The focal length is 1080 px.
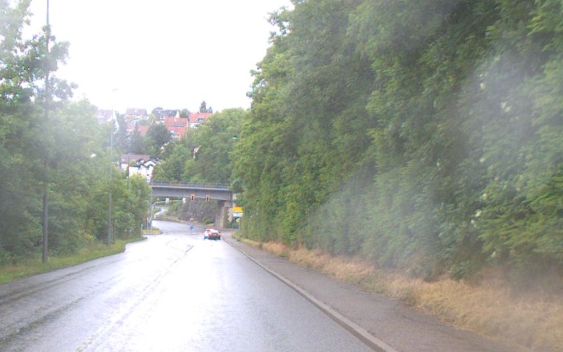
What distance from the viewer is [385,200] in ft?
109

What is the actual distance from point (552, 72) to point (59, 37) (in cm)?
2608

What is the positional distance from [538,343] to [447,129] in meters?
9.02

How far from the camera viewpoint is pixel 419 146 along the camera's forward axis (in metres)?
27.9

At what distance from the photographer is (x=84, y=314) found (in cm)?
1859

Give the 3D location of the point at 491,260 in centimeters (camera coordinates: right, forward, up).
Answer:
(421, 2188, -162)

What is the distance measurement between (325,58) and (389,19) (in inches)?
559

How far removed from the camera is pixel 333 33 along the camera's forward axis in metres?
38.3

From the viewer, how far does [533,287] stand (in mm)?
18602

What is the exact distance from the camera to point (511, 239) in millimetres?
18098

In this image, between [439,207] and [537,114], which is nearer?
[537,114]

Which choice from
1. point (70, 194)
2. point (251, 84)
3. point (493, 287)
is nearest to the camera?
point (493, 287)

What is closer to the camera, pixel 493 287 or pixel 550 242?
pixel 550 242

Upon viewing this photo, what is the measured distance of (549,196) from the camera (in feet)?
55.6

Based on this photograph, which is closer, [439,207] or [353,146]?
[439,207]

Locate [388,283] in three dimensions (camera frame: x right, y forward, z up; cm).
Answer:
(278, 2825, -266)

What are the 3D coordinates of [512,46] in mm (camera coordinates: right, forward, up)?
(3866, 18452, 2062)

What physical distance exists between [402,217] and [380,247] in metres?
2.97

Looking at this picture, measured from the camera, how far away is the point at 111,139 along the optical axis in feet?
223

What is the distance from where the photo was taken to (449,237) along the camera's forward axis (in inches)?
867

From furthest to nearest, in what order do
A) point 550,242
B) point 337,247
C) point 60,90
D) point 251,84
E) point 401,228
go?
point 251,84, point 337,247, point 60,90, point 401,228, point 550,242

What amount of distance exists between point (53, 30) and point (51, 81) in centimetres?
178

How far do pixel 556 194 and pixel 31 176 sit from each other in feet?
74.9
